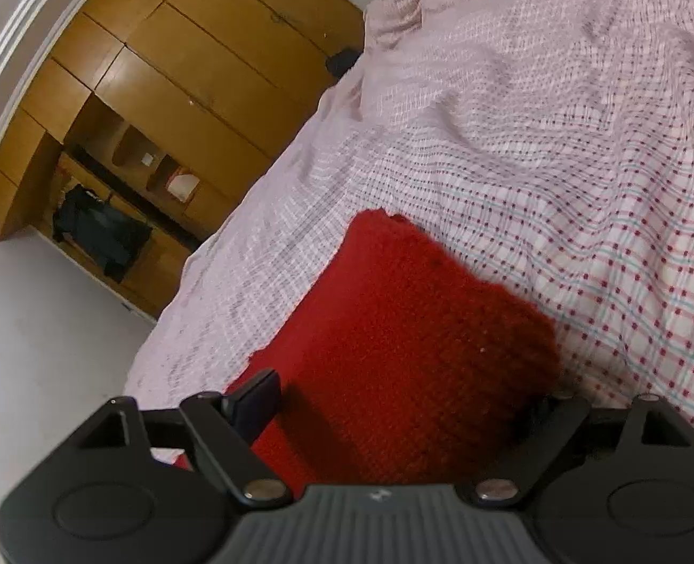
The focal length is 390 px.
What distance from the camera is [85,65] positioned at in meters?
2.073

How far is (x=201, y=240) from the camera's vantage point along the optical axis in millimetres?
3209

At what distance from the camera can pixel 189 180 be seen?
2.684m

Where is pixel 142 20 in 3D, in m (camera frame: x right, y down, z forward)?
(-1.460, -1.779, 2.052)

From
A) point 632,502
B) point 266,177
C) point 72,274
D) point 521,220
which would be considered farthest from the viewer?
point 72,274

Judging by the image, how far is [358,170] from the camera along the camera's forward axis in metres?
0.407

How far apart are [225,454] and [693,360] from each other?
10.6 cm

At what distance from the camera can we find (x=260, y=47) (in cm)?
232.1

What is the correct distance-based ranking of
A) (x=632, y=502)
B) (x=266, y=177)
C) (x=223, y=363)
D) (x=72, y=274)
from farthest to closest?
(x=72, y=274), (x=266, y=177), (x=223, y=363), (x=632, y=502)

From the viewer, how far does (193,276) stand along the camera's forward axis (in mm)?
1171

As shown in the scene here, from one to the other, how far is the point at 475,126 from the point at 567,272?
196 mm

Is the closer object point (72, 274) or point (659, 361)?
point (659, 361)

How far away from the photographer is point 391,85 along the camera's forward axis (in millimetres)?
546

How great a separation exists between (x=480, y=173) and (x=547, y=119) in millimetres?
69

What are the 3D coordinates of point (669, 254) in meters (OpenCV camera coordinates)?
(0.090, -0.008, 0.085)

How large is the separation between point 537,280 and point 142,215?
10.949 ft

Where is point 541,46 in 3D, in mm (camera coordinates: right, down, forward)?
(162, -204, 270)

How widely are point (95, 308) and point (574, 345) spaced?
359.5 cm

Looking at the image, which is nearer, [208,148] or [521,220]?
[521,220]

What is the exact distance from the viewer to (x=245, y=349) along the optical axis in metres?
0.368

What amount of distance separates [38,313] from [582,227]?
3263mm

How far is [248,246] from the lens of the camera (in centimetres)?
68.9

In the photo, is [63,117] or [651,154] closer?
[651,154]
